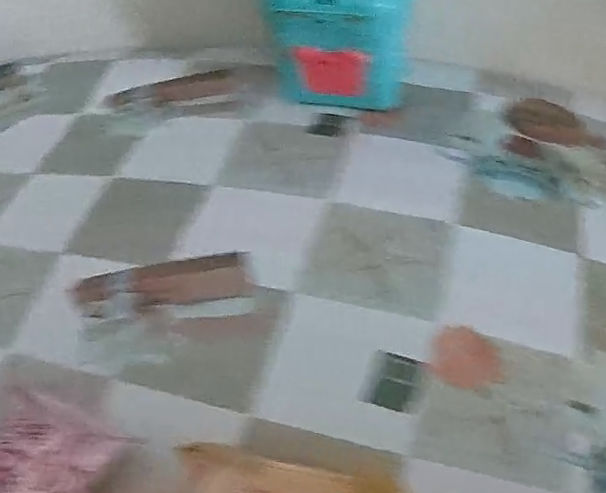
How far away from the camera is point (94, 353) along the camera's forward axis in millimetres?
247

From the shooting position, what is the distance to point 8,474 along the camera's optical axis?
0.572 feet

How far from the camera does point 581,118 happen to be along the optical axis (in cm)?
33.2

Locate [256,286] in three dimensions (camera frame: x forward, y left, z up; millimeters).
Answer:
(262, 22, -19)

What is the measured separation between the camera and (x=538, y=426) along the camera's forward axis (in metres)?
0.207

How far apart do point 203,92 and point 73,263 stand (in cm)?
15.6

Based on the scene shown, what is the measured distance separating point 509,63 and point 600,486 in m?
0.282

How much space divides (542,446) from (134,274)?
208 mm

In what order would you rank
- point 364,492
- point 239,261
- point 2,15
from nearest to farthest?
point 364,492 < point 239,261 < point 2,15

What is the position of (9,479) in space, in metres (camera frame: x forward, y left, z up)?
(0.173, 0.110, -0.080)

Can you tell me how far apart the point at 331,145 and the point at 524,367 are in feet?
0.548

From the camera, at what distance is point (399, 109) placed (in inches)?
13.60

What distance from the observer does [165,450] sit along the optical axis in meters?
0.213

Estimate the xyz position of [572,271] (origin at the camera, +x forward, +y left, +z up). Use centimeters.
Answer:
(25.6, -13.3, -0.6)

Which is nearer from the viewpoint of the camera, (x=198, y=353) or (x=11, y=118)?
(x=198, y=353)

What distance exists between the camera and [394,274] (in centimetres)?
26.0

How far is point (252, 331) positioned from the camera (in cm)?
24.7

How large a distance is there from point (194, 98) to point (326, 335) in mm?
210

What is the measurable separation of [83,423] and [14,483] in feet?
0.136

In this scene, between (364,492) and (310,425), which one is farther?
(310,425)

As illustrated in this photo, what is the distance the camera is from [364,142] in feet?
1.066

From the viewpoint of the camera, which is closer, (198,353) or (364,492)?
(364,492)

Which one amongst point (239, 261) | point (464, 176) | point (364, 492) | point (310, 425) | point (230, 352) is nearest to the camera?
point (364, 492)
